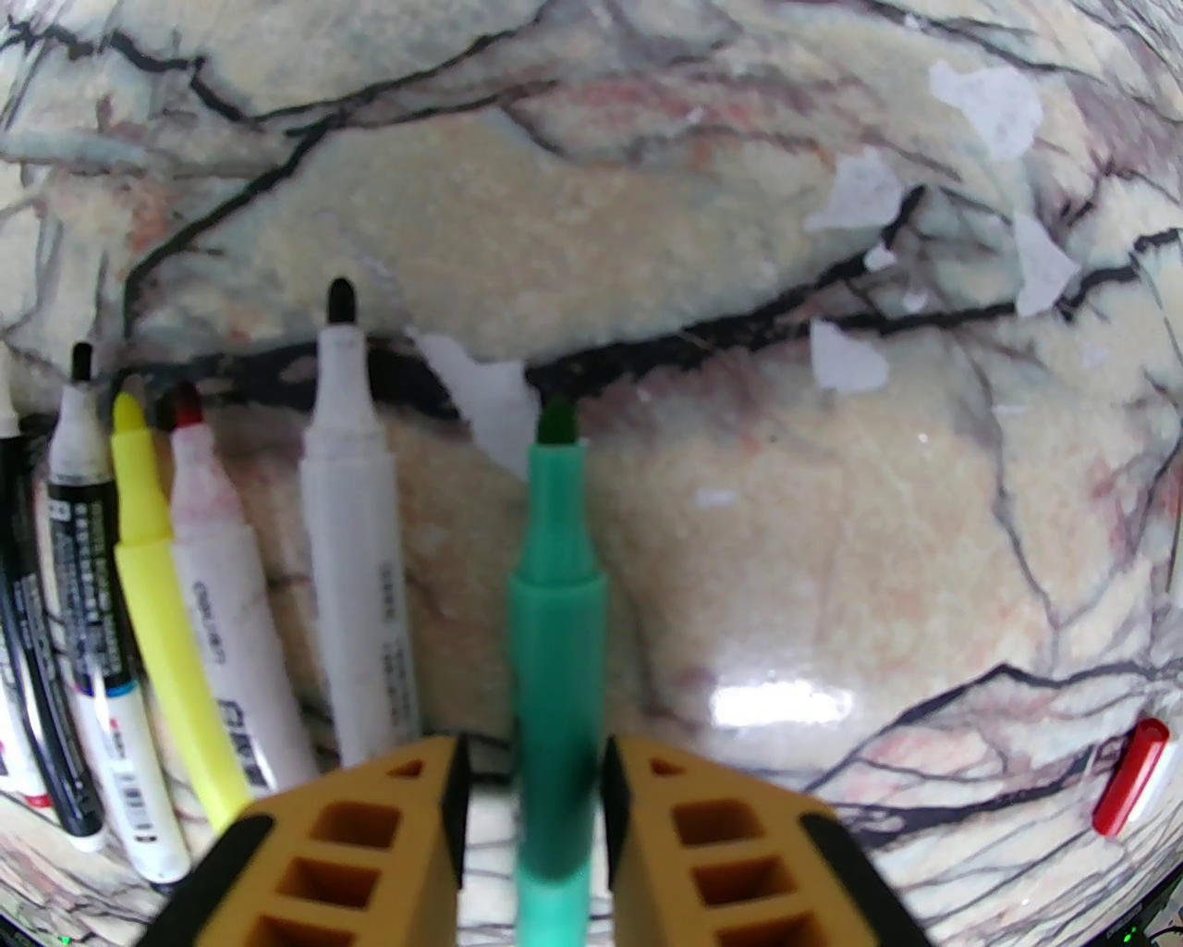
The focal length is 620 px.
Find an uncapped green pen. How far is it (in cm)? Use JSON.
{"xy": [554, 600], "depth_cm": 8.5}
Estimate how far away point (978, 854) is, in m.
0.101
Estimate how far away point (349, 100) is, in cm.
9.0
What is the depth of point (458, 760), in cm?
8.3
